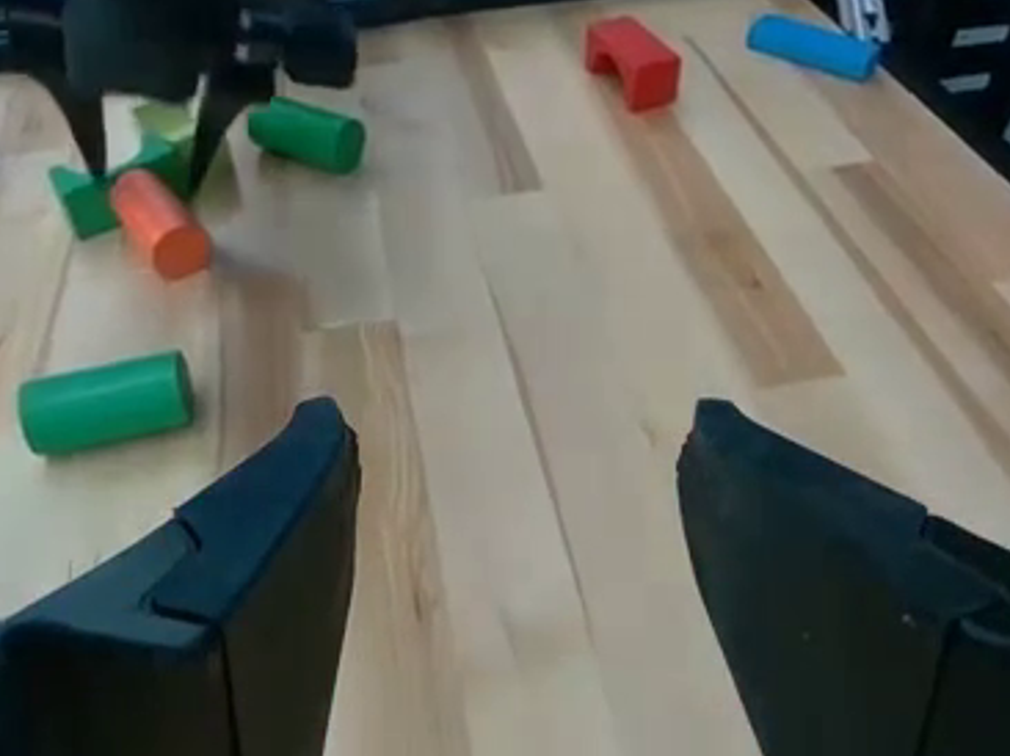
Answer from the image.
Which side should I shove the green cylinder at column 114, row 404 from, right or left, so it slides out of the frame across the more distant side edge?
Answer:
left
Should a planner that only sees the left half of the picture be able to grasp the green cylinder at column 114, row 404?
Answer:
yes
